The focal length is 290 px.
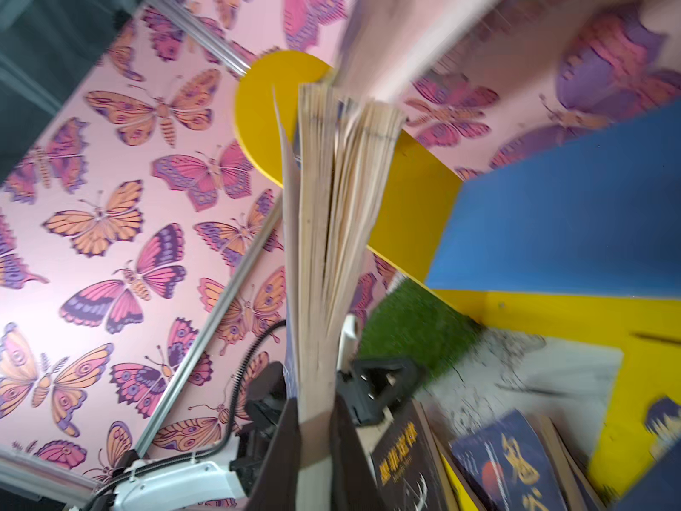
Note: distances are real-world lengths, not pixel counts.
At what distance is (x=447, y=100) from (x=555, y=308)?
1.303ft

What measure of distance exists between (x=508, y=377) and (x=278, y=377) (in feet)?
1.127

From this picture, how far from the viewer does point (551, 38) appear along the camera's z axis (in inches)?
16.67

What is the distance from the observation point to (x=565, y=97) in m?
0.483

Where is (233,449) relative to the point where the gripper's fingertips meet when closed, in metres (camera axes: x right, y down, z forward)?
(-0.140, 0.205, 0.299)

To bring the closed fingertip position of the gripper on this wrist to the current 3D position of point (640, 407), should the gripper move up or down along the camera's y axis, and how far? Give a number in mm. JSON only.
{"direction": "down", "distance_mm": 95}

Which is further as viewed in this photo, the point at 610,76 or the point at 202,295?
the point at 202,295

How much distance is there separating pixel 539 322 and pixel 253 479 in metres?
0.451

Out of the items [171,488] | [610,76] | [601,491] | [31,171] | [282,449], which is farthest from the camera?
[31,171]

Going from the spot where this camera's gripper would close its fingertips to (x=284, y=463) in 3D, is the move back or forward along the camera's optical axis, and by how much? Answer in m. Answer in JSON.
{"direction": "back", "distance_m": 0.028}

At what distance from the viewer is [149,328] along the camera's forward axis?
0.679 meters

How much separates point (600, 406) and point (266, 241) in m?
0.689

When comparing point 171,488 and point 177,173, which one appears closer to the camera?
point 171,488

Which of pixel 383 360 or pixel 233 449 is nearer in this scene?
pixel 383 360

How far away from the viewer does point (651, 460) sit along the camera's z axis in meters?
0.305

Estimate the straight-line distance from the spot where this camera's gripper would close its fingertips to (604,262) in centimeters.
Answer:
32.4

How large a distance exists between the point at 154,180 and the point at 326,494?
2.665 feet

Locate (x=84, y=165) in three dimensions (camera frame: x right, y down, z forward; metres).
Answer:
(-0.622, -0.203, 0.635)

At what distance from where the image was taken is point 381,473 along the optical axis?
50.2cm

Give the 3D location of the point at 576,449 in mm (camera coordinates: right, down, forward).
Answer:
(267, 207, 362)

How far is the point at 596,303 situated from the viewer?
1.337 ft

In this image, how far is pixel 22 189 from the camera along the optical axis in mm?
588

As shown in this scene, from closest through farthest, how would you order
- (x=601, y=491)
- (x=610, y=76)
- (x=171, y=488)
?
(x=601, y=491)
(x=171, y=488)
(x=610, y=76)

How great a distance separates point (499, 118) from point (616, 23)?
0.191 m

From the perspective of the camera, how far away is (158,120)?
0.695 metres

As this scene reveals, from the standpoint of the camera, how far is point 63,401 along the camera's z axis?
60.9cm

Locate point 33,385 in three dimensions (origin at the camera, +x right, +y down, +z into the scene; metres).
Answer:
(-0.695, 0.277, 0.589)
